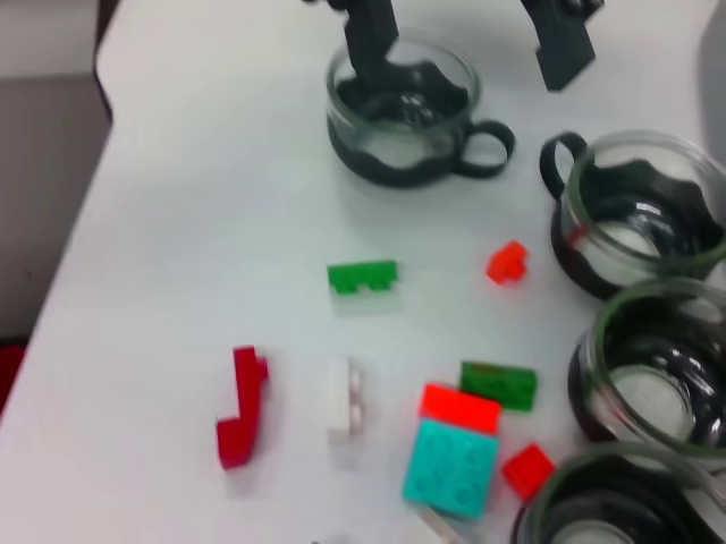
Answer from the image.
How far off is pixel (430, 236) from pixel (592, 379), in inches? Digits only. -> 4.4
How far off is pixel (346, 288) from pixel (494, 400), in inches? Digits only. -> 3.3
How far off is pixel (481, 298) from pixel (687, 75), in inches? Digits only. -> 8.0
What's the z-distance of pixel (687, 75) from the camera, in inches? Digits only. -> 16.0
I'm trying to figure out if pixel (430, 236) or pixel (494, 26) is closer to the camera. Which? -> pixel (430, 236)
